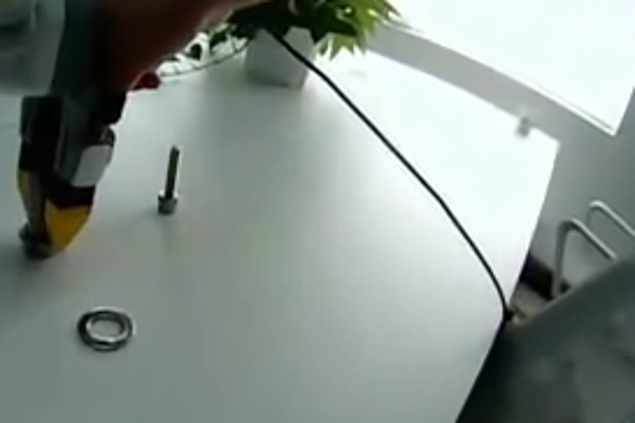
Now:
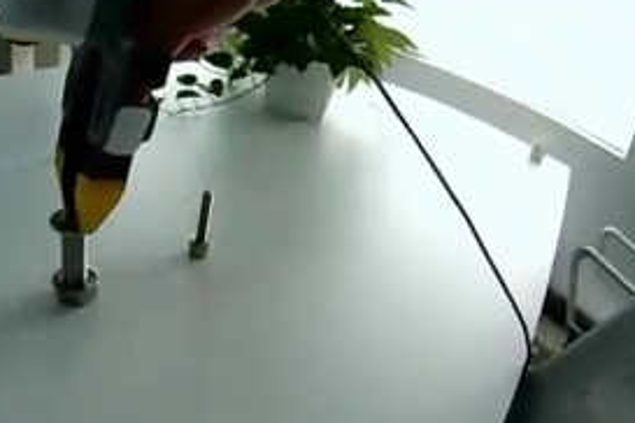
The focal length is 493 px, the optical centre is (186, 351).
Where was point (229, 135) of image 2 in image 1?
[208, 100]
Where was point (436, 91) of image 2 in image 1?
[419, 61]
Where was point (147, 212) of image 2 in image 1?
[121, 174]
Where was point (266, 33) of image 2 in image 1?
out of view
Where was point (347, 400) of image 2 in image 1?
[314, 356]
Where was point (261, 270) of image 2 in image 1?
[232, 230]
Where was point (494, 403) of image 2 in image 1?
[467, 364]
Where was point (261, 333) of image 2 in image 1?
[229, 290]
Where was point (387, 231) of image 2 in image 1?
[363, 194]
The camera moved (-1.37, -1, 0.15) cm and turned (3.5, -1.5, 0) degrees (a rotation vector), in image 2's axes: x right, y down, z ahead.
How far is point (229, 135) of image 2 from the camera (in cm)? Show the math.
Match in image 1: (208, 100)
Lens distortion: too large to triangulate
Estimated depth ~ 72.5 cm
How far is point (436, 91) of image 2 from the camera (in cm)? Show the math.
Match in image 1: (419, 61)
Lens distortion: too large to triangulate
Estimated depth ~ 188.9 cm
